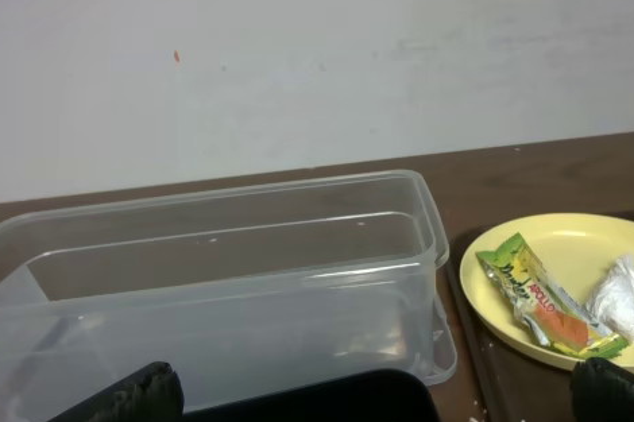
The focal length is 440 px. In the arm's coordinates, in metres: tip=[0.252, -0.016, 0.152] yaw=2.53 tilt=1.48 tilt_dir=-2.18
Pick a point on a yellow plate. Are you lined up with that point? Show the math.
Yellow plate: pixel (578, 242)
Going straight down, the gripper lands: below the picture
Gap right in the picture: about 0.173 m
Gap up in the picture: about 0.263 m
Picture right, in the arm's axes = (cos(yaw), sin(yaw)) = (cos(2.53), sin(2.53)) = (-0.819, 0.574)
Picture up, in the arm's axes = (-sin(yaw), cos(yaw)) = (-0.574, -0.819)
Move = gap right * picture right + gap up * picture up = 0.173 * (-0.819, 0.574) + 0.263 * (-0.574, -0.819) = (-0.293, -0.116) m
Goal = tip + move = (0.252, -0.016) + (-0.293, -0.116) = (-0.041, -0.132) m
Distance to move = sqrt((-0.293)^2 + (-0.116)^2) = 0.315 m
Lined up (within 0.02 m)? 0.315 >= 0.02, so no
